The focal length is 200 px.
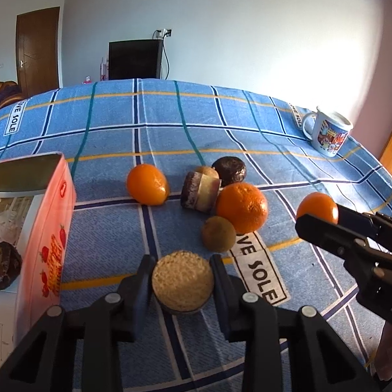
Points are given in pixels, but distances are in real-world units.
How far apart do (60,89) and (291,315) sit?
0.44 meters

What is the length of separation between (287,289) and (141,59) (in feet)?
5.82

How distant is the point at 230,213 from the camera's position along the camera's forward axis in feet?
0.51

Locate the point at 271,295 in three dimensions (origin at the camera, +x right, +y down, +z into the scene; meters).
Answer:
(0.060, 0.075, 0.131)

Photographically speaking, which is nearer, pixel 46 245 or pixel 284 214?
pixel 46 245

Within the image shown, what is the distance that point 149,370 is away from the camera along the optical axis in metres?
0.08

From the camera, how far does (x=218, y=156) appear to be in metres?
0.26

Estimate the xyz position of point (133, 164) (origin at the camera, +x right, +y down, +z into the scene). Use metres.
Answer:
(-0.071, -0.036, 0.218)

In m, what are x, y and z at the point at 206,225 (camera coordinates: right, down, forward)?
(0.008, 0.022, 0.150)

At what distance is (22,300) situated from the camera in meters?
0.06

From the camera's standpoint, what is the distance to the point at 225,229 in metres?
0.14

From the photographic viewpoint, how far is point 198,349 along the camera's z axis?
0.311 ft

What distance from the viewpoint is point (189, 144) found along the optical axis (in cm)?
27.3

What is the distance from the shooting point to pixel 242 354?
0.309 feet

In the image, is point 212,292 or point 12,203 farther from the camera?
point 12,203

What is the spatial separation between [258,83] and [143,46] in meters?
0.95

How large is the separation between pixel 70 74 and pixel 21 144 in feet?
12.36

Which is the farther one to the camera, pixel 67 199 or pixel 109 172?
pixel 109 172

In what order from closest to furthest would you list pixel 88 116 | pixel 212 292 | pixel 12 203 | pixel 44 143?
pixel 212 292, pixel 12 203, pixel 44 143, pixel 88 116

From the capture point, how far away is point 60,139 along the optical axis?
0.783ft

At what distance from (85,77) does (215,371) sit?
338.6 centimetres

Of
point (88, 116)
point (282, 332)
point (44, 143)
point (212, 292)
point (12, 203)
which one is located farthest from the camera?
point (88, 116)

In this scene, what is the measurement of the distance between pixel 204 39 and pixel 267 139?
1276 millimetres
